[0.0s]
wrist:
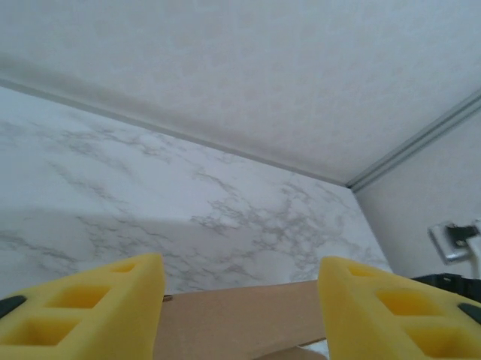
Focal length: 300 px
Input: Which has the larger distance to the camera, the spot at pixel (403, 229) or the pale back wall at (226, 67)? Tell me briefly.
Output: Farther: the spot at pixel (403, 229)
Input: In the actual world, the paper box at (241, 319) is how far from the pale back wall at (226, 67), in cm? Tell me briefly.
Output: Just about 38.5 centimetres.
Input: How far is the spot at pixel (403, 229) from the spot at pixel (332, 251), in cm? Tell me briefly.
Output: I get 28.5 centimetres.
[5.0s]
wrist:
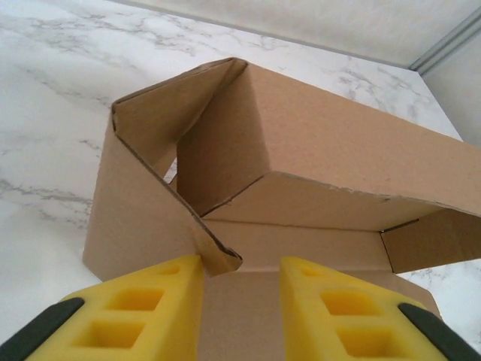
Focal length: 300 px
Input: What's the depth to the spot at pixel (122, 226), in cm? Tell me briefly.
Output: I'd estimate 11.5 centimetres.
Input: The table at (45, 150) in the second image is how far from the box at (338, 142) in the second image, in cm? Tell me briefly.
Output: I get 21.4 centimetres.
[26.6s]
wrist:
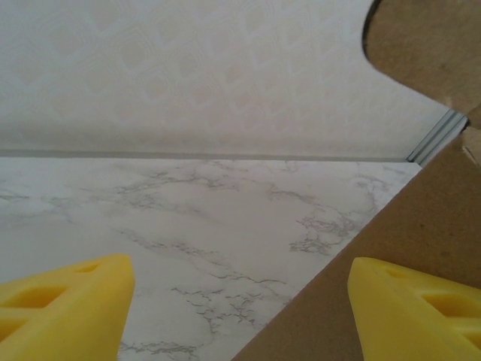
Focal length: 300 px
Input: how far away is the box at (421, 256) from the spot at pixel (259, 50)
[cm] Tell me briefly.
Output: It comes to 35.1 centimetres.
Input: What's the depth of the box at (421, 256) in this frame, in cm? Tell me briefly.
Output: 8.1 centimetres or so.
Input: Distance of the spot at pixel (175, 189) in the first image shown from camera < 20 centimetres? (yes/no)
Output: no
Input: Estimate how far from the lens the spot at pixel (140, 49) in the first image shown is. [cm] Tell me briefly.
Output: Its depth is about 41.6 centimetres.
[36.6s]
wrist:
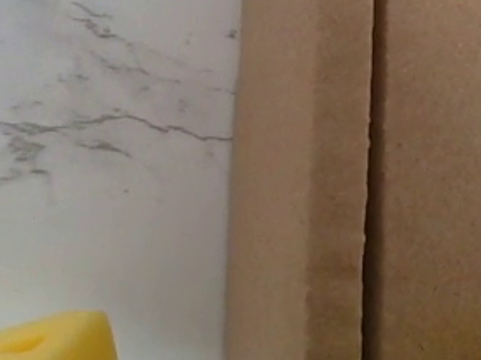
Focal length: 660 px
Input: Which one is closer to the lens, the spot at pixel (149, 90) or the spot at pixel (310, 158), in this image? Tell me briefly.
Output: The spot at pixel (310, 158) is closest.
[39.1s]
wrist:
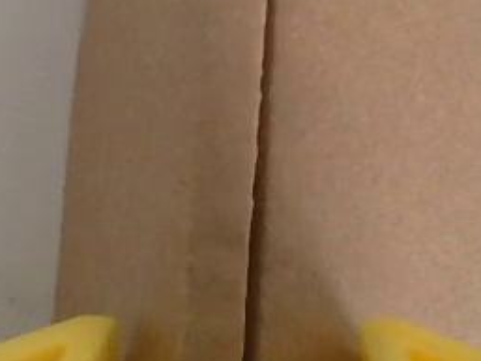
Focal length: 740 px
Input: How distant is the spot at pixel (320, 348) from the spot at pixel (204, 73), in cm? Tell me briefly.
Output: Estimated: 3.7 centimetres.
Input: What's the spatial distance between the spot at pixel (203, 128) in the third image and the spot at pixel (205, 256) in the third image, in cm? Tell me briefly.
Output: It's about 20.1 centimetres.
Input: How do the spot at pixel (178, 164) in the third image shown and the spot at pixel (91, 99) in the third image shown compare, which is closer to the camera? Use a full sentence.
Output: Pretty sure it's the spot at pixel (91, 99) in the third image shown.
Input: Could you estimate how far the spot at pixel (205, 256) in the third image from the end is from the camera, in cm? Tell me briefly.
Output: Its depth is about 30.6 centimetres.
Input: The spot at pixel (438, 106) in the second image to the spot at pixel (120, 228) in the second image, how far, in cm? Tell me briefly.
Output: That's roughly 73.2 centimetres.
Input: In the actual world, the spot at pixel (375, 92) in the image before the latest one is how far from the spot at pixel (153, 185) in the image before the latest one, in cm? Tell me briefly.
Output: Somewhere around 5.6 centimetres.
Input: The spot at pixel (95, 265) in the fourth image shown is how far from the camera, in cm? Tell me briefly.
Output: The depth is 12.7 centimetres.
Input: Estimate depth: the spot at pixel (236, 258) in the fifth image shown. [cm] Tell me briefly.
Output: About 8.5 centimetres.
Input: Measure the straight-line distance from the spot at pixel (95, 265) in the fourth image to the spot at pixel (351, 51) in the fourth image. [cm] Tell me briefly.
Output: Around 6.7 centimetres.
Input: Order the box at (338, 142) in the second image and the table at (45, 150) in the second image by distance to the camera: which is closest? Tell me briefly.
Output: That's the box.
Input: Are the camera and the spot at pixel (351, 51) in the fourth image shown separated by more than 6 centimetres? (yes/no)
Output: yes
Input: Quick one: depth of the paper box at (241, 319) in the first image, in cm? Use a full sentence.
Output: The camera is 20.8 centimetres from the paper box at (241, 319) in the first image.
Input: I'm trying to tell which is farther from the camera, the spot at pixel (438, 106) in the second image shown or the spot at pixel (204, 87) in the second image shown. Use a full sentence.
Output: I'd go with the spot at pixel (438, 106) in the second image shown.
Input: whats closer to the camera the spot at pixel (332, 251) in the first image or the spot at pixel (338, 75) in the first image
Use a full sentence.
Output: The spot at pixel (338, 75) in the first image is nearer.
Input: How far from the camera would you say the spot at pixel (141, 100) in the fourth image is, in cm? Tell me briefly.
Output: Depth: 12.9 centimetres.
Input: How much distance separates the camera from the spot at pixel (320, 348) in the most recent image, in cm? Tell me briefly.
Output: 9.2 centimetres.
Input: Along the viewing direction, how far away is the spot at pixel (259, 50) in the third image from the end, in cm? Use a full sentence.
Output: The camera is 37.7 centimetres from the spot at pixel (259, 50) in the third image from the end.
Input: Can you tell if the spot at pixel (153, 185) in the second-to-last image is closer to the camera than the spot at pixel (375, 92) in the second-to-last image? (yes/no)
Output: no
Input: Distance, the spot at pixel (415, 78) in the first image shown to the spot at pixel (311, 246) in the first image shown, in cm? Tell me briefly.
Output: Roughly 39.8 centimetres in a straight line.
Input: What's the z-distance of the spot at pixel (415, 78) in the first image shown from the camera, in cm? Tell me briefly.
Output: 58.7 centimetres or so.
